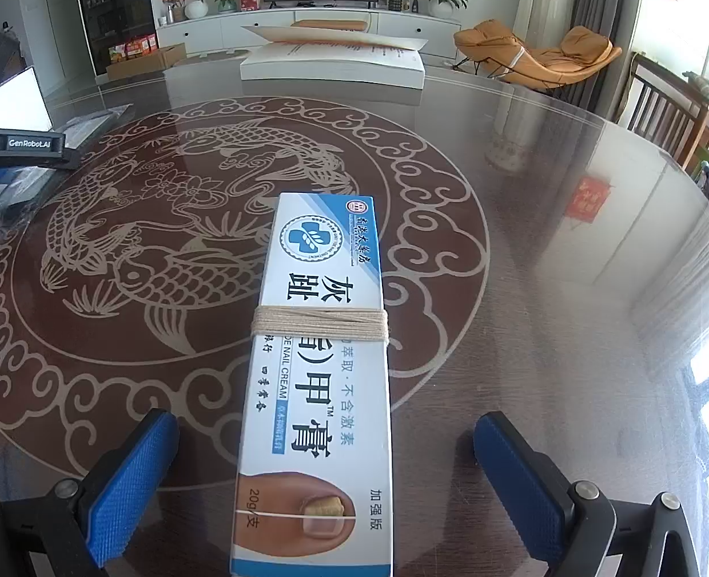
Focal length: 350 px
Operator: Work out how far the spot at pixel (204,526) is from the spot at pixel (311,367). Use cm. Digits only.
Robot: 6.7
Operator: Distance between the spot at pixel (568,156) and the spot at pixel (339,452) please
Use cm. Digits only.
Robot: 34.4
Operator: Find the nail cream box and give the pixel.
Robot: (327,251)
